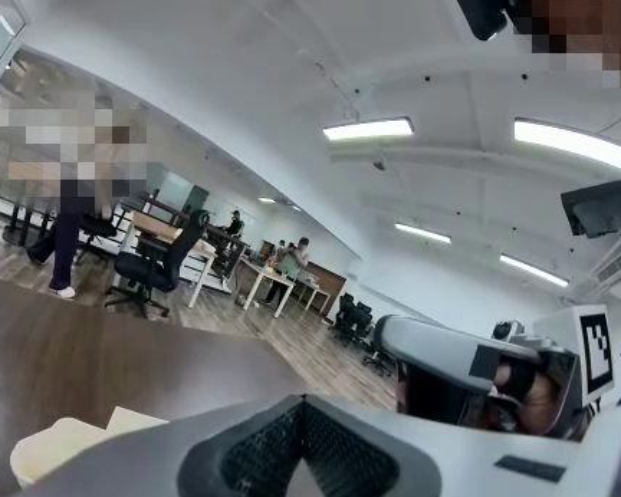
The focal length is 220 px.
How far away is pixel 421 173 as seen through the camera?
3.542 meters

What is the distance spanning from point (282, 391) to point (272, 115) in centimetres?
417.2

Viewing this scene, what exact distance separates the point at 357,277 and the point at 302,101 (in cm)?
428.5

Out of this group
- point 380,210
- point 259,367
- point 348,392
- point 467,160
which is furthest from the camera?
point 380,210

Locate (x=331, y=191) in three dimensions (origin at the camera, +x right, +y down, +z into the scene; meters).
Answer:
(0.468, -1.289, 4.949)

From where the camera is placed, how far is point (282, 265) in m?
4.247

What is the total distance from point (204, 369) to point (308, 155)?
4.453 metres

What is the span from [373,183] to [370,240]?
2.027m

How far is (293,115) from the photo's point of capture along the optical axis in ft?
12.026

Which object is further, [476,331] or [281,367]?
[476,331]

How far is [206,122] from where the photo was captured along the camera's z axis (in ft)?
9.481

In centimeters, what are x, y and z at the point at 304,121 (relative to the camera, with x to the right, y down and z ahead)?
(-10.1, -230.2, 377.3)

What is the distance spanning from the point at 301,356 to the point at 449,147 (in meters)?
3.579

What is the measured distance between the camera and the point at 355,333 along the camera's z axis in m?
4.372

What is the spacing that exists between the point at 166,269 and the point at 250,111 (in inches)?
118.48

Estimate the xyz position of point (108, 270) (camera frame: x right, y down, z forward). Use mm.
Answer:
(-2335, 153, 1955)

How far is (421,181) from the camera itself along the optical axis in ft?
12.266

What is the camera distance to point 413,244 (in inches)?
211.10

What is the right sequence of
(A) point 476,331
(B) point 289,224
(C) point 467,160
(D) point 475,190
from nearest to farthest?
(C) point 467,160
(D) point 475,190
(A) point 476,331
(B) point 289,224

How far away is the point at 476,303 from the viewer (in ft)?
13.153

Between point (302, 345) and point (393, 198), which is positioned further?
point (393, 198)

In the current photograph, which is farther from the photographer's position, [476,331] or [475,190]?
[476,331]

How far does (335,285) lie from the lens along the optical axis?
5.913 m
